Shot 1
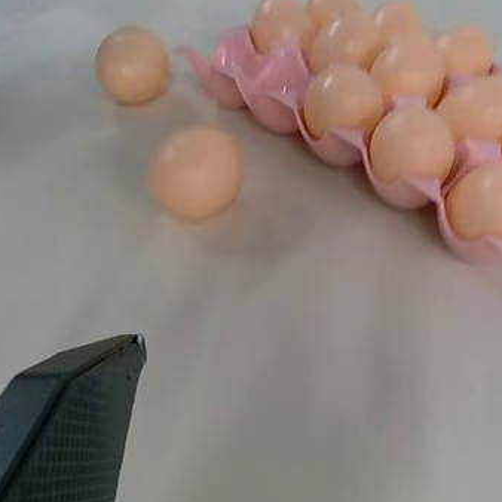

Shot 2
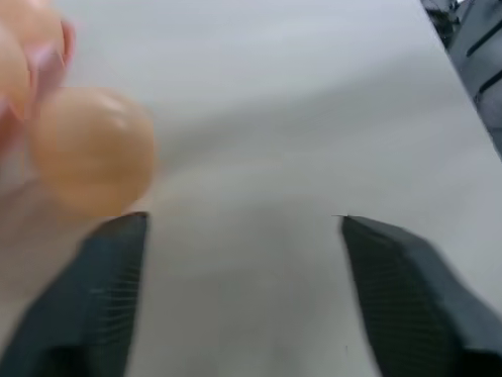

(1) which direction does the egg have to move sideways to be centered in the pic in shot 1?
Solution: Right
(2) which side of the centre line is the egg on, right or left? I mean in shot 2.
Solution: Left
